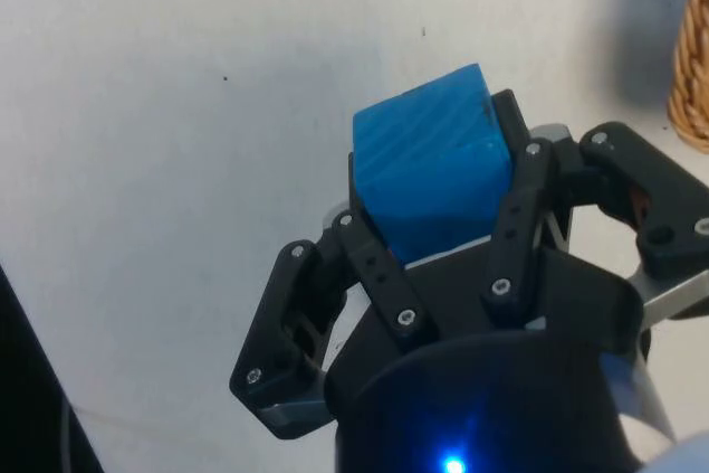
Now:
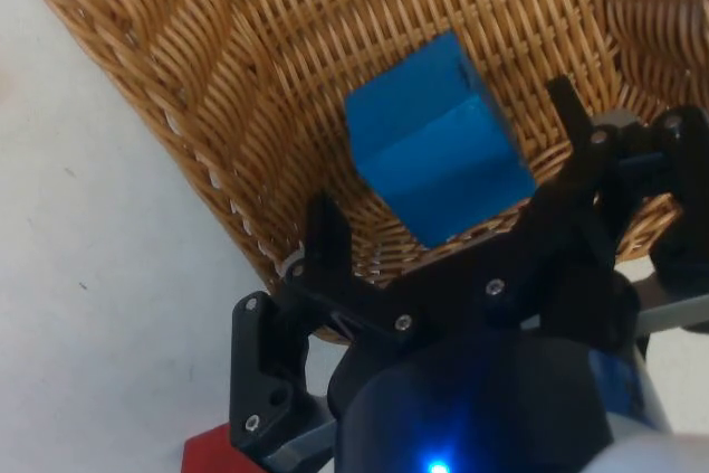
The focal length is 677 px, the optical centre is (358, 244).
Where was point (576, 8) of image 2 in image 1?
out of view
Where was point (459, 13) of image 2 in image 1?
out of view
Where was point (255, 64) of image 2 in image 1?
out of view
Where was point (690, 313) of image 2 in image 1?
moved
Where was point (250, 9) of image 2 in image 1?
out of view
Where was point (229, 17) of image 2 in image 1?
out of view
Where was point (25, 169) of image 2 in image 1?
out of view
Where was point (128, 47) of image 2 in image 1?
out of view
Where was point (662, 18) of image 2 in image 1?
out of view
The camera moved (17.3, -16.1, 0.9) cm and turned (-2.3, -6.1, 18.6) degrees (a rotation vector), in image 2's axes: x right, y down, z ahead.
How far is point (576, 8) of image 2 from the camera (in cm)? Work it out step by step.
In image 1: out of view, so can't triangulate
Depth ~ 26.3 cm
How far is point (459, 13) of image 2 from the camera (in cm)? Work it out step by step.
In image 1: out of view, so can't triangulate
Depth ~ 25.8 cm
